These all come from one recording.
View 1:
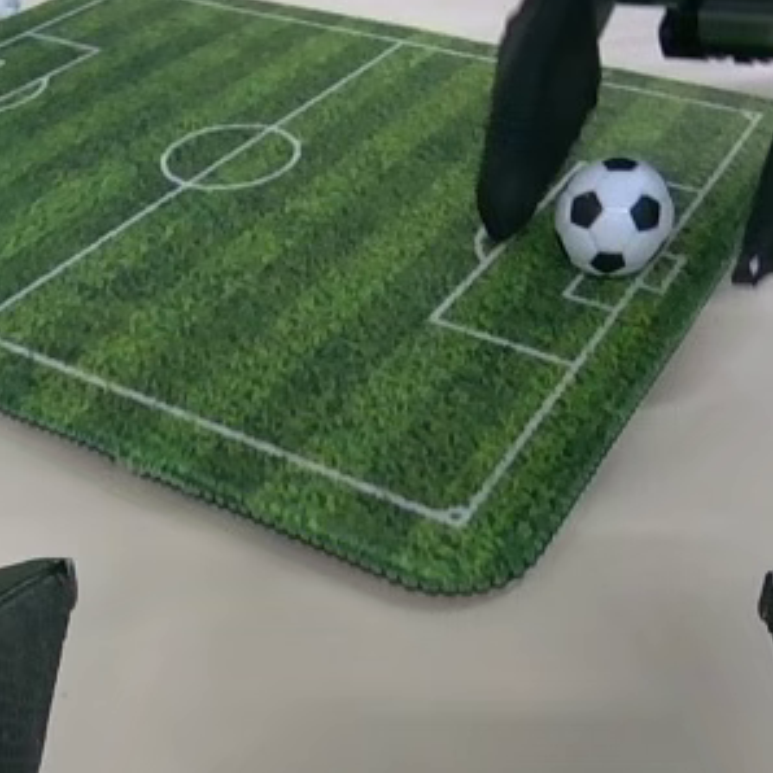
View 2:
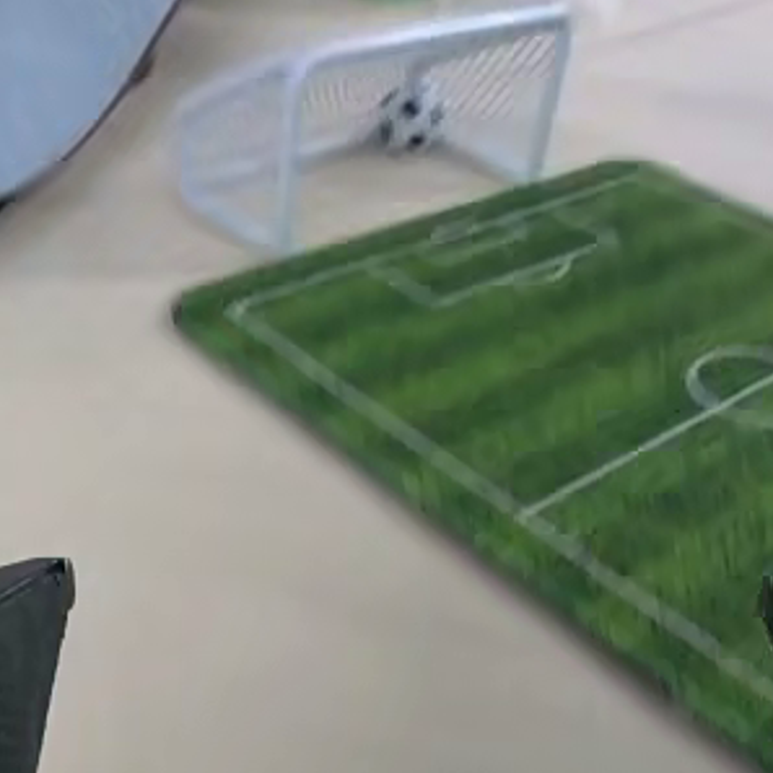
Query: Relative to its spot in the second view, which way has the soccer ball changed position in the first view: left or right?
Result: right
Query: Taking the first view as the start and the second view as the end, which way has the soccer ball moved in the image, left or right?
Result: left
